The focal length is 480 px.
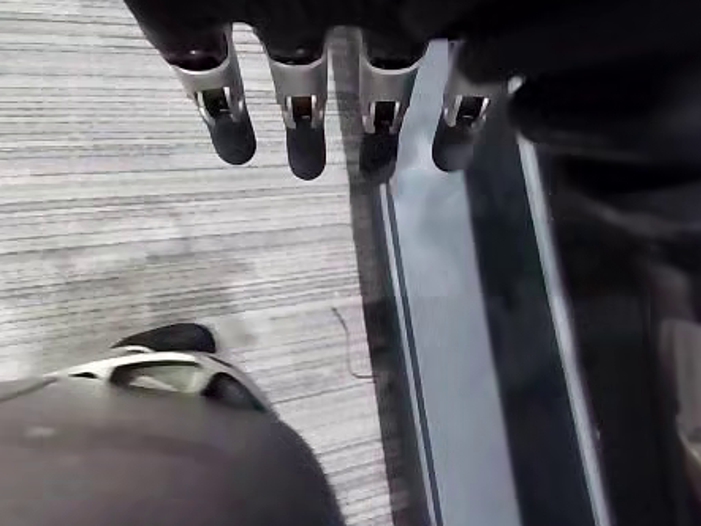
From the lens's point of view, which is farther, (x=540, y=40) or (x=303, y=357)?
(x=303, y=357)

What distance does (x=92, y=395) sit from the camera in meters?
0.20

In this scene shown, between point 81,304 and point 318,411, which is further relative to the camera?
point 318,411

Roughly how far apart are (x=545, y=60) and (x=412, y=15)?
0.02m

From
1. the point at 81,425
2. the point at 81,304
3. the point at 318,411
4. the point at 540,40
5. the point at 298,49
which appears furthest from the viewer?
the point at 318,411

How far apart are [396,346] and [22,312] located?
0.41m

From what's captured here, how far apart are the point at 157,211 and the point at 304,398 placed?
11.42 inches

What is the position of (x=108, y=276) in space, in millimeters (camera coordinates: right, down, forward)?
(-276, 16, 561)

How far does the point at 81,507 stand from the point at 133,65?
23.89 inches

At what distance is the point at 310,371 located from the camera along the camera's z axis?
61.3 centimetres

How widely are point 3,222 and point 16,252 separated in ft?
0.12

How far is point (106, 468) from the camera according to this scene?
13.5 cm

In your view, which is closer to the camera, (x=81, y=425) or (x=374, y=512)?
(x=81, y=425)

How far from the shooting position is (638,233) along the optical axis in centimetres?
7.7

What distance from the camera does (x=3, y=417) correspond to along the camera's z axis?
6.36 inches

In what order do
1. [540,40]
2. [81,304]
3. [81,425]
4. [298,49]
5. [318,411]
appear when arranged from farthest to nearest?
[318,411] → [81,304] → [81,425] → [298,49] → [540,40]

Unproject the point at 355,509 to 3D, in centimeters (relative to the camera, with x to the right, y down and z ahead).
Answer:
(0.7, 31.6, 60.6)

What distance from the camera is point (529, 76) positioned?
0.238 ft

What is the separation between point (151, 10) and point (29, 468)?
0.397ft

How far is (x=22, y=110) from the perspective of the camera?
566 millimetres

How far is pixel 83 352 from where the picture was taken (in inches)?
21.25

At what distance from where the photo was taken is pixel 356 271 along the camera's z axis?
653 mm

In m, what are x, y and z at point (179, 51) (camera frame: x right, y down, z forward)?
(-0.035, -0.043, 0.103)
